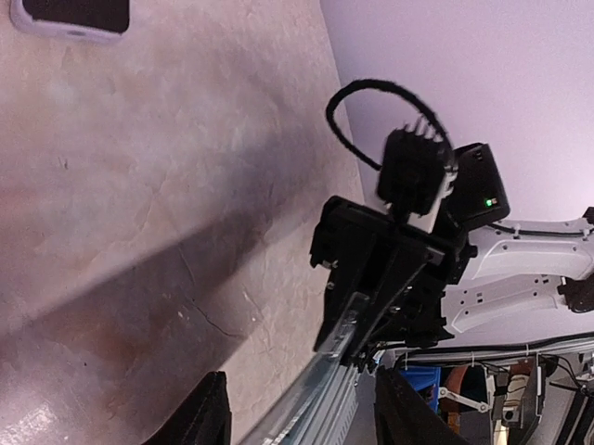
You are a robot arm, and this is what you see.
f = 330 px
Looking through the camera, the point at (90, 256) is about 0.14 meters away.
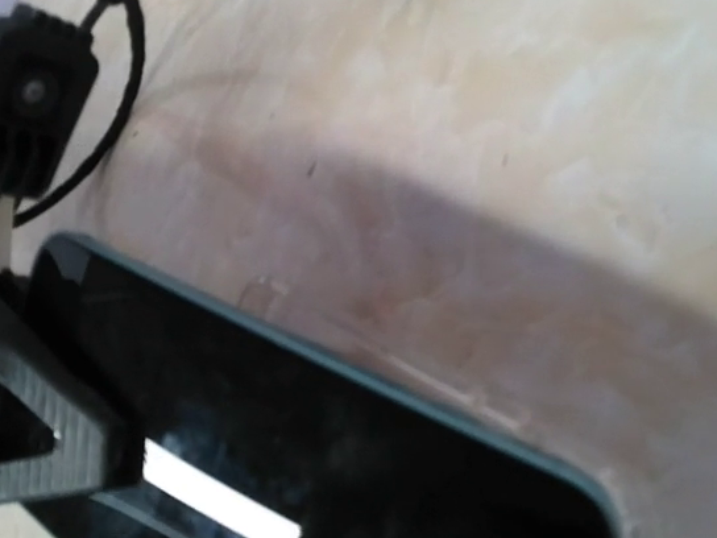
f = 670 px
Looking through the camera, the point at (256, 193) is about 0.24 meters away.
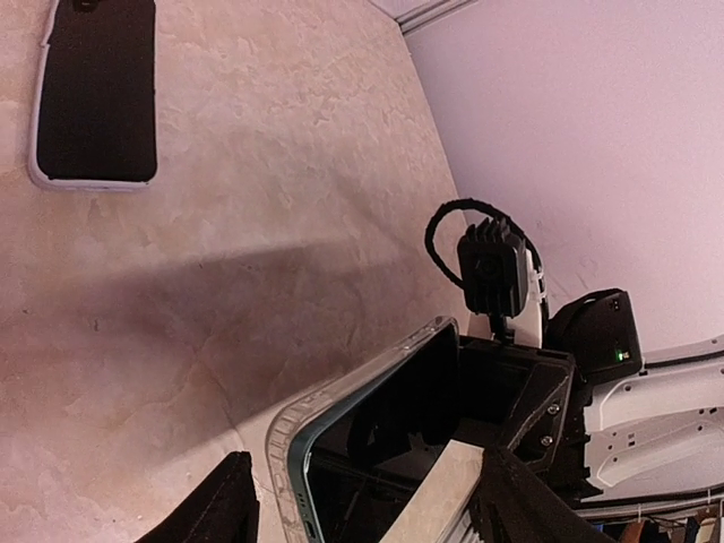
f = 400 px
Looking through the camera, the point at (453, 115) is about 0.68 meters away.
